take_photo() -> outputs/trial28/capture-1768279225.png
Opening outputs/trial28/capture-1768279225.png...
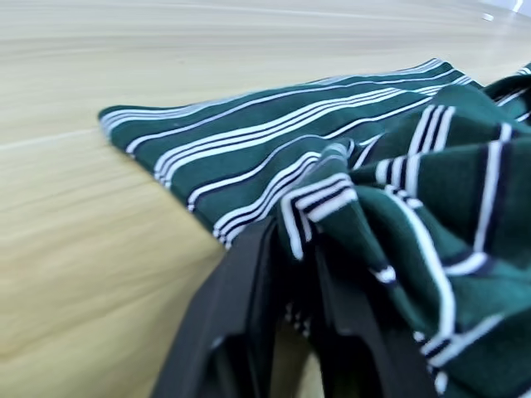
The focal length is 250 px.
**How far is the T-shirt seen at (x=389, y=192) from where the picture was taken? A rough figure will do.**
7 cm

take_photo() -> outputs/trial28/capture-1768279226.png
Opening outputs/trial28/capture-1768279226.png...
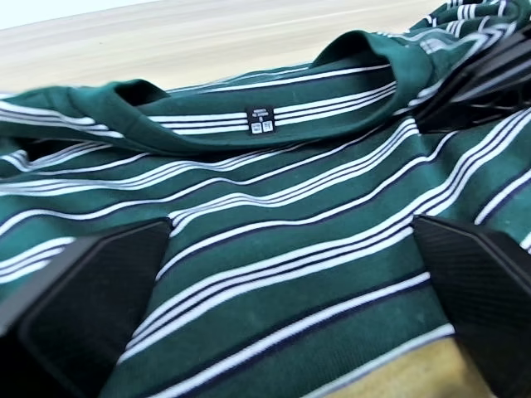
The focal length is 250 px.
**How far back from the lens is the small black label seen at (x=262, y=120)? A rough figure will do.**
15 cm

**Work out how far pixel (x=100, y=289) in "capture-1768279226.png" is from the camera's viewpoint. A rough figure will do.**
6 cm

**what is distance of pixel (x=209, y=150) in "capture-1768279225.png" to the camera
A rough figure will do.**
13 cm

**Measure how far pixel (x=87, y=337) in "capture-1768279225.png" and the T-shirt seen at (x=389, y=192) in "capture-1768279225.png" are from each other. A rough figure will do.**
10 cm

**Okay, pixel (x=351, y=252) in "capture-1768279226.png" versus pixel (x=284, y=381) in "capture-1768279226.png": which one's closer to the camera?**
pixel (x=284, y=381) in "capture-1768279226.png"

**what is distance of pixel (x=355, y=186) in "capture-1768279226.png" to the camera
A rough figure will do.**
13 cm

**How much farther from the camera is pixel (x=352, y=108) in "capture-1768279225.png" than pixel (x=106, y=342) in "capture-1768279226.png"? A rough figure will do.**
12 cm

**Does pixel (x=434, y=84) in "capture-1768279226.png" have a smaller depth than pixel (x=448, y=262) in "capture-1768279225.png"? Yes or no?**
no

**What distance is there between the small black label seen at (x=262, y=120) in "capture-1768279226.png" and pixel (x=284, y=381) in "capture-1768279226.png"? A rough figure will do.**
13 cm

